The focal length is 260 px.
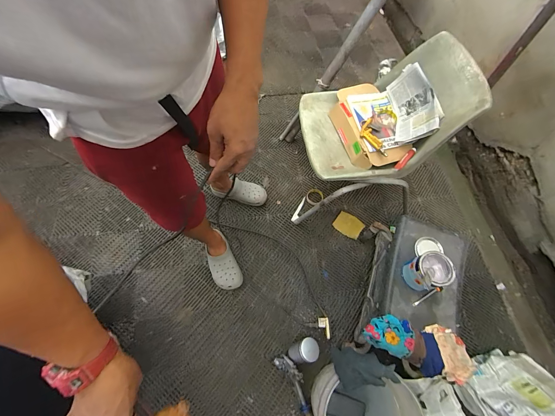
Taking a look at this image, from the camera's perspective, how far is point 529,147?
1189 mm

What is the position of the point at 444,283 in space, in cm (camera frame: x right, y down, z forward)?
(48.4, 21.8, 73.7)

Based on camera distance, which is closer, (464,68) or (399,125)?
(464,68)

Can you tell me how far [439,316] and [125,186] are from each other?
96.7 cm

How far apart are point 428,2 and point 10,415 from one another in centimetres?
257.6

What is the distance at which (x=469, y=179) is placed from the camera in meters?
1.57

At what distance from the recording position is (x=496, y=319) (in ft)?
3.55

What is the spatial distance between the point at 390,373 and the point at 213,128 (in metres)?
0.81

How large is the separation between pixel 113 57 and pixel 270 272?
3.339ft

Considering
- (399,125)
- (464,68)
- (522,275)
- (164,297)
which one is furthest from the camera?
(522,275)

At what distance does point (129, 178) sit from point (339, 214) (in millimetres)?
948

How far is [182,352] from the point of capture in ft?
3.32

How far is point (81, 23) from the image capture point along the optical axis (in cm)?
21.2

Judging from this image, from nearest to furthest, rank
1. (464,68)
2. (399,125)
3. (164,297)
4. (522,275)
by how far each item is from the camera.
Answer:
(464,68) < (399,125) < (164,297) < (522,275)

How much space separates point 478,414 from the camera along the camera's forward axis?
897mm

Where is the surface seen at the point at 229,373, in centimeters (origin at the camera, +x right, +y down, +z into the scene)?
(-18.6, 64.1, 98.7)

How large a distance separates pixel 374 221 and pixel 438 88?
0.60m

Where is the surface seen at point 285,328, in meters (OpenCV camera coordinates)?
(0.035, 0.502, 1.061)

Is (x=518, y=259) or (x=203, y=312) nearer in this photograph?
(x=203, y=312)

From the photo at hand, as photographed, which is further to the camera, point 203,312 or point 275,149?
point 275,149

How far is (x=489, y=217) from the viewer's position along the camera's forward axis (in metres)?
1.48

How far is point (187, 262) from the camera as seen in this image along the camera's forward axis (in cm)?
116.0

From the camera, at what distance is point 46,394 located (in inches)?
23.29
